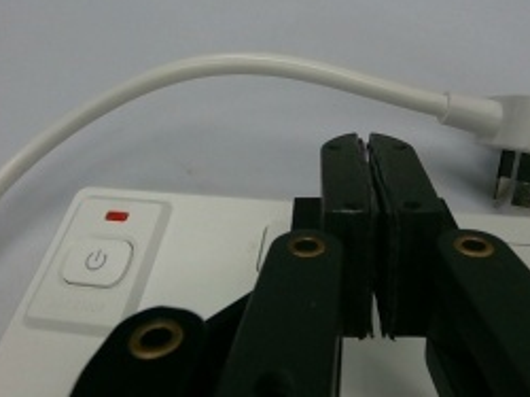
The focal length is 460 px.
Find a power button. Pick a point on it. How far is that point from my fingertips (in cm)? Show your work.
Where the fingertips would meet: pixel (360, 168), depth ≈ 11.2 cm
Power button: pixel (98, 260), depth ≈ 12.4 cm
Ahead = object depth - fingertip depth = 12.4 - 11.2 = 1.2 cm
Right of the fingertips ≈ -7.0 cm
Down from the fingertips ≈ 2.5 cm
Straight-line distance = sqrt(ahead^2 + right^2 + down^2) = sqrt(1.2^2 + (-7.0)^2 + 2.5^2) = 7.5 cm
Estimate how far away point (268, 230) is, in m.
0.127
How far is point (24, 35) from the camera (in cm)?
23.3
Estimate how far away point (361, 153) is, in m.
0.099
